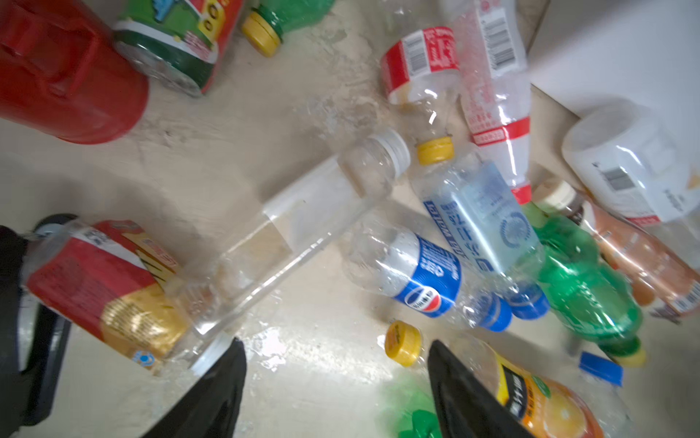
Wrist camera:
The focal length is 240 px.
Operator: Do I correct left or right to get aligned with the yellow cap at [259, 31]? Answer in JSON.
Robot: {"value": "left"}
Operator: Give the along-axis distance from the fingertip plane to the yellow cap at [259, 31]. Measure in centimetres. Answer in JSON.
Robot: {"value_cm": 17.7}
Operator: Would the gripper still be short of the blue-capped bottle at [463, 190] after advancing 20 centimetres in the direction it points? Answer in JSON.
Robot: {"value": false}
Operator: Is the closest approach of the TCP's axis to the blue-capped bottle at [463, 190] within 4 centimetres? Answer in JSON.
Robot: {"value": false}
